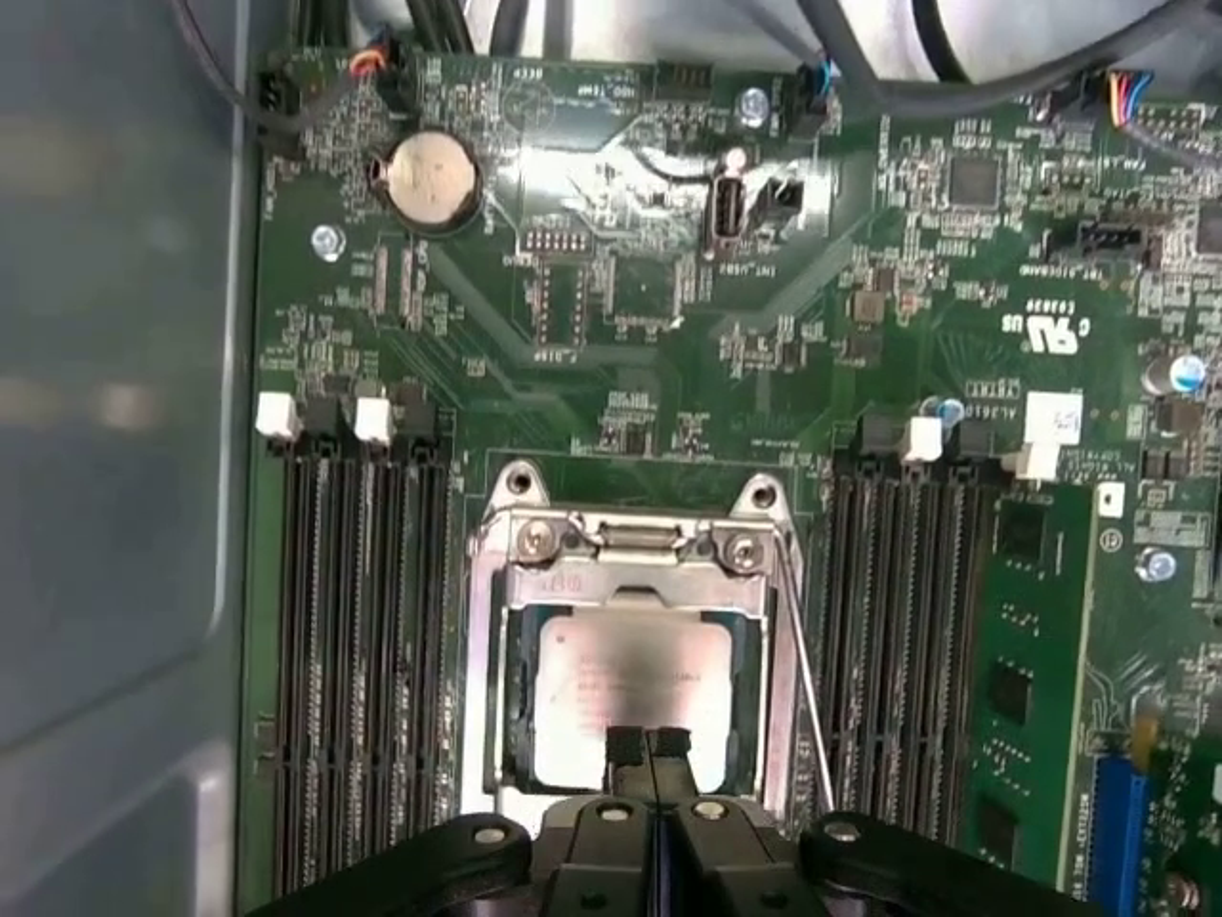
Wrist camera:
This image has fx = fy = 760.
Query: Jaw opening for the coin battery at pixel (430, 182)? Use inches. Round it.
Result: About 1 in
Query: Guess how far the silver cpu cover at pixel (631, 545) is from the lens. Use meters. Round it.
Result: About 0.17 m
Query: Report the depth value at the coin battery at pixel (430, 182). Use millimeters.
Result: About 165 mm
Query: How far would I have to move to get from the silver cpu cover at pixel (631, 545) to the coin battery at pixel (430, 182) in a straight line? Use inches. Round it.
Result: About 4 in
